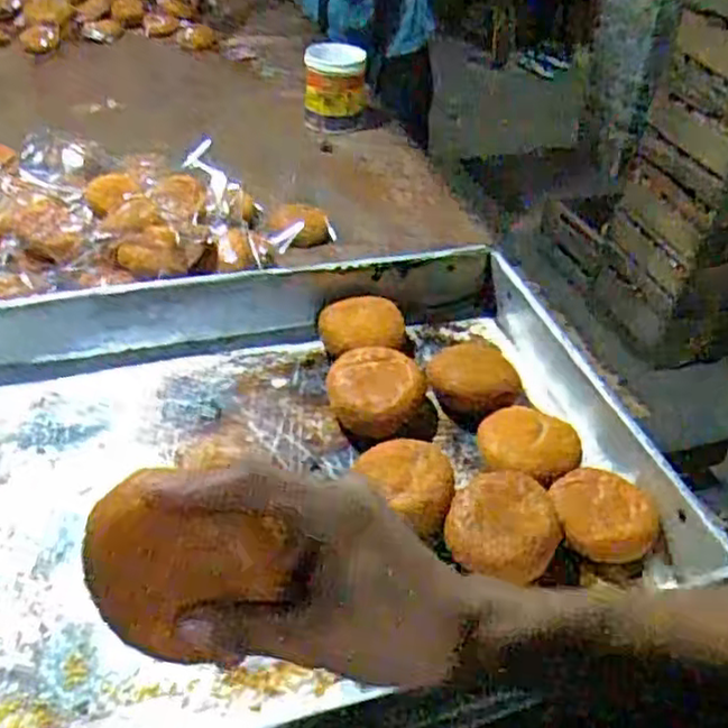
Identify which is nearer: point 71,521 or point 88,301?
point 71,521

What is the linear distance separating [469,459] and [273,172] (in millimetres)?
1199

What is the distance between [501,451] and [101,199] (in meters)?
0.748

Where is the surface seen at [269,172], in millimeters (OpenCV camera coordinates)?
(-207, -423, 1714)

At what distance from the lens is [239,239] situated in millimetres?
1064

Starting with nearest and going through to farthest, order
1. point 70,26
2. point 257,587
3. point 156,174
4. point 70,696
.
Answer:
point 257,587 < point 70,696 < point 156,174 < point 70,26

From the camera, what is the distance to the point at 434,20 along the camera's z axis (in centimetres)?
177.4

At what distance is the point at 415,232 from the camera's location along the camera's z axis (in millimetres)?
1284

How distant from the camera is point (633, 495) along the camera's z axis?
59.9 cm

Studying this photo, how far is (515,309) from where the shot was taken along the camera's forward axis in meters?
0.765

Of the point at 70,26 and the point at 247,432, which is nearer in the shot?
the point at 247,432

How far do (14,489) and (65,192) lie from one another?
58.7 centimetres

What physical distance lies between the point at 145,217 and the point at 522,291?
480 millimetres

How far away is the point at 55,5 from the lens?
1852mm

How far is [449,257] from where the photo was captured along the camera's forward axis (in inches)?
30.33

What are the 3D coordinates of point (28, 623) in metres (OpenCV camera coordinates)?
(-0.219, 0.169, 0.522)

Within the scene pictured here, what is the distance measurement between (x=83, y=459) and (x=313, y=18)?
148.0 centimetres

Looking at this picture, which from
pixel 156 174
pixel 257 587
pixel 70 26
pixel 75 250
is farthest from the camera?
pixel 70 26

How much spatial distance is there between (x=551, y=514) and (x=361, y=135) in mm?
1036

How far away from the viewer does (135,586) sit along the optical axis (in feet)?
1.021

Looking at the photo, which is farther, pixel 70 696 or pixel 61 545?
pixel 61 545

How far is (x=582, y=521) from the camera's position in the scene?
0.574 metres

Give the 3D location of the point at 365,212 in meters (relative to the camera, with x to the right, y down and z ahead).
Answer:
(0.002, -0.243, 1.247)
